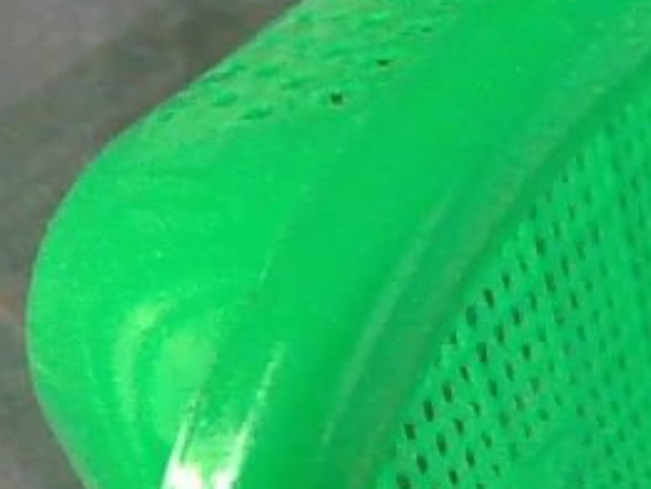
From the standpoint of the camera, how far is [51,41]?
26.4 cm

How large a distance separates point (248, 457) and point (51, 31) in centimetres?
22.8

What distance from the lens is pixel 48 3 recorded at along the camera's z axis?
0.263 metres

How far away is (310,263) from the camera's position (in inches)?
2.43

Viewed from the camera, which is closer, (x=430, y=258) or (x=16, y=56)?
(x=430, y=258)

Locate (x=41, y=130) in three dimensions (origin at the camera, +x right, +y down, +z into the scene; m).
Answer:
(-0.079, -0.031, 0.264)

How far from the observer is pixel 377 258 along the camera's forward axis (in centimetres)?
6.2

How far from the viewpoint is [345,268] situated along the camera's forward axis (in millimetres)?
61

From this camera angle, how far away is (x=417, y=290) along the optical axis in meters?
0.062

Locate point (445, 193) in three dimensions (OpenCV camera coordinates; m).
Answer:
(0.007, -0.003, 0.063)

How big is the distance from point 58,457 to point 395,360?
23.1 centimetres

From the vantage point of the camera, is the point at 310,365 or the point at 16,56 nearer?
the point at 310,365

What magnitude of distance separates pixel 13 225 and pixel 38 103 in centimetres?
3.5

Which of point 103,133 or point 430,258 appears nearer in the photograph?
point 430,258

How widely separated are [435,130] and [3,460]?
234 millimetres

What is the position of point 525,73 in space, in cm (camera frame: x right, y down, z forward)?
(1.3, -1.1, 6.5)

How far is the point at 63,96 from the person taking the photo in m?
0.266

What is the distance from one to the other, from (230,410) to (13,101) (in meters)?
0.221

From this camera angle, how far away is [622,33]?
0.220ft

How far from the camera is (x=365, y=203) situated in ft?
0.205
